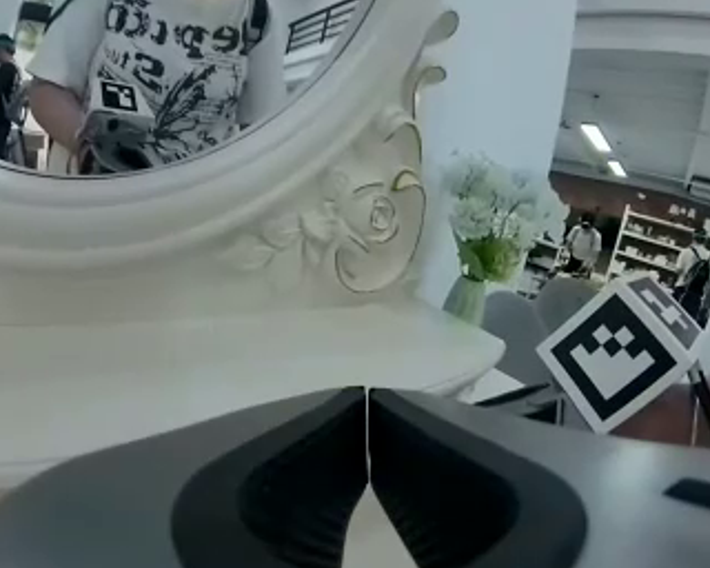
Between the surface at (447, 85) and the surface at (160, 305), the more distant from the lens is the surface at (447, 85).
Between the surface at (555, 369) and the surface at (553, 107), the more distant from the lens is the surface at (553, 107).
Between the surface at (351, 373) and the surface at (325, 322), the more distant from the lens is the surface at (325, 322).
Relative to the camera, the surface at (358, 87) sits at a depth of 23.7 cm.
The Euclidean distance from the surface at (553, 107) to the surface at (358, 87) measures 67.1 cm.
